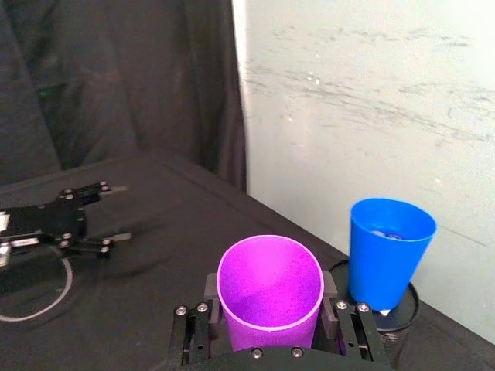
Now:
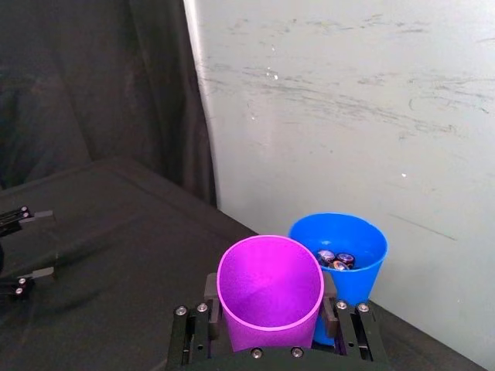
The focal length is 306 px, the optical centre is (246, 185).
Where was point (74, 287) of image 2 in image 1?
[135, 257]
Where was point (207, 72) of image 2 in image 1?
[249, 73]
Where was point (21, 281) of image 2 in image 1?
[105, 242]
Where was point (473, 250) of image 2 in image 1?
out of view
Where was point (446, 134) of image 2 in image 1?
[483, 143]
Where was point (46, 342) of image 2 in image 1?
[116, 299]
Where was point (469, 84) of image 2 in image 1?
out of view
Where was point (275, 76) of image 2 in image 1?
[316, 81]
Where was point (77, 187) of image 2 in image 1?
[128, 173]
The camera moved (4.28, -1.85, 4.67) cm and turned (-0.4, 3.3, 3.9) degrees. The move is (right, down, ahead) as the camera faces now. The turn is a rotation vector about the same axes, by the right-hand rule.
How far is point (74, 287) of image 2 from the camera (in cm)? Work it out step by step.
Match in image 1: (135, 257)
Lens distortion: small
With the camera's turn undone = (135, 257) rotated by (0.4, -3.3, -3.9) degrees = (120, 264)
Parallax in x = 120 − 74 = 46 px
Pixels from centre = 120 − 246 = -126 px
Depth = (focal length × move right − pixels from centre × move ahead) / parallax = (306 × 4.28 − (-126) × 4.67) / 46 = (1309.68 − (-588.42)) / 46 = 1898.1 / 46 = 41.3 cm
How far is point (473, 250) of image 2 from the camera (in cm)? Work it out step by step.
Match in image 1: out of view, so can't triangulate
Depth ≈ 50.6 cm
